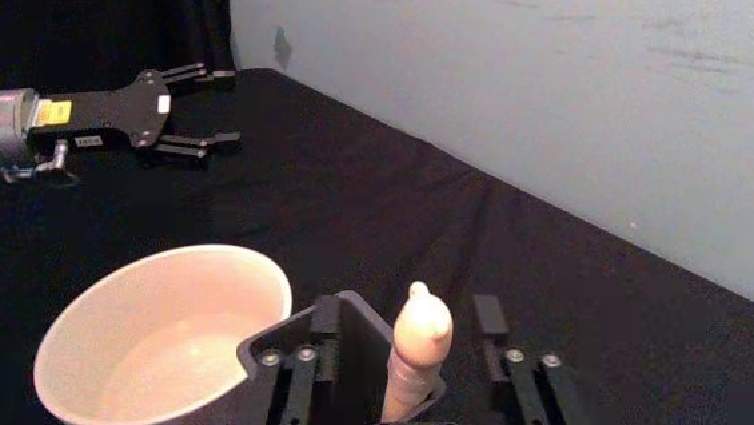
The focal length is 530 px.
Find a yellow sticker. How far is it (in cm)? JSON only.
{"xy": [55, 112], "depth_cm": 38.7}
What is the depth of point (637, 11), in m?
0.37
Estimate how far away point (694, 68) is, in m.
0.35
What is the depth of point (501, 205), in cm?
48.4
